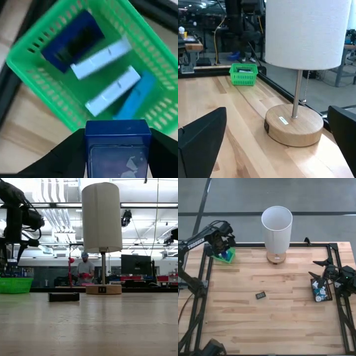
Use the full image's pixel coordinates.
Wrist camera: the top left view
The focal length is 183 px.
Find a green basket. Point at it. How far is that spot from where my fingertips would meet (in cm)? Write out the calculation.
Where the fingertips would meet: pixel (117, 135), depth ~ 11.0 cm
Green basket: pixel (31, 73), depth ~ 17.5 cm
Ahead = object depth - fingertip depth = 17.5 - 11.0 = 6.5 cm
Right of the fingertips ~ -7.6 cm
Down from the fingertips ~ -4.7 cm
Distance = sqrt(ahead**2 + right**2 + down**2) = sqrt(6.5**2 + (-7.6)**2 + (-4.7)**2) = 11.0 cm
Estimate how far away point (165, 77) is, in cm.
19.3
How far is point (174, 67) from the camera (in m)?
0.163
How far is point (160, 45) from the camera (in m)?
0.155
